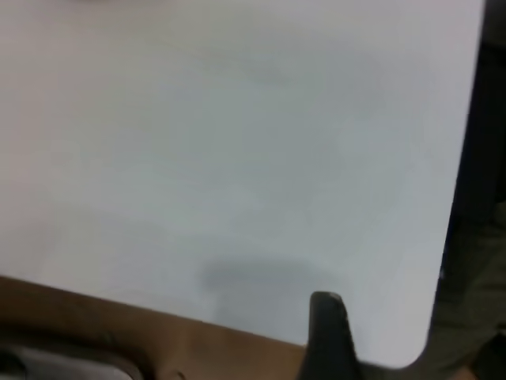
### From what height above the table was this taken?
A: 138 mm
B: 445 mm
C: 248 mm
B

